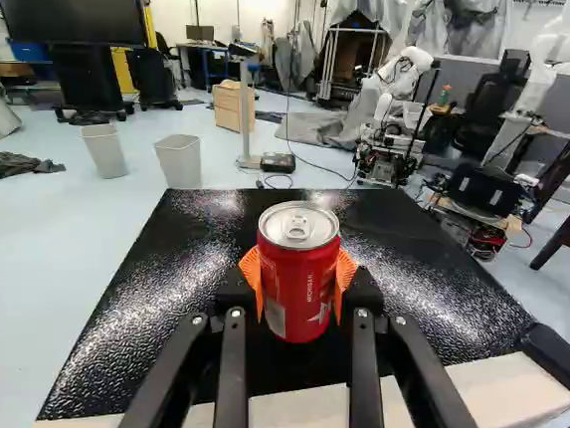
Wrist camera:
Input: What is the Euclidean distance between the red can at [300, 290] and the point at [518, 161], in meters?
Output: 2.918 m
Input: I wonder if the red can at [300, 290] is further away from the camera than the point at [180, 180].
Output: nope
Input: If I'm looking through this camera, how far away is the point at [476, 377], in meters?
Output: 0.193 m
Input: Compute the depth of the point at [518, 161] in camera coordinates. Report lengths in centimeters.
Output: 204.6 cm
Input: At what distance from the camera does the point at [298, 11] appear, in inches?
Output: 276.4 in
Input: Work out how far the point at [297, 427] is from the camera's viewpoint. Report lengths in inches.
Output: 6.6 in
